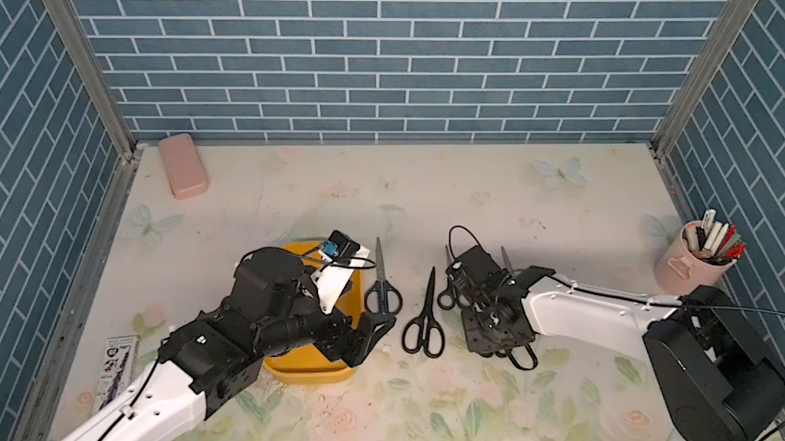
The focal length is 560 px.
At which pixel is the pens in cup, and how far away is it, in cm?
(712, 240), 95.7 cm
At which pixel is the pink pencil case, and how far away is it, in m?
(186, 174), 1.165 m
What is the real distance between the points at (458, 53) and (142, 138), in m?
0.713
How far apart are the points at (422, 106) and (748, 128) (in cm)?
59.6
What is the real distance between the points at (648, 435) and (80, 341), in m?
0.918
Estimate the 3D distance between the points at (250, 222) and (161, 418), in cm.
62.4
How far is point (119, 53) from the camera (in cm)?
109.0
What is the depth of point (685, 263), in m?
0.936
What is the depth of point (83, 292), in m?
1.033
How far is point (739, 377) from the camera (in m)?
0.495
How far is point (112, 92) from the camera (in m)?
1.153
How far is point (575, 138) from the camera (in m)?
1.270
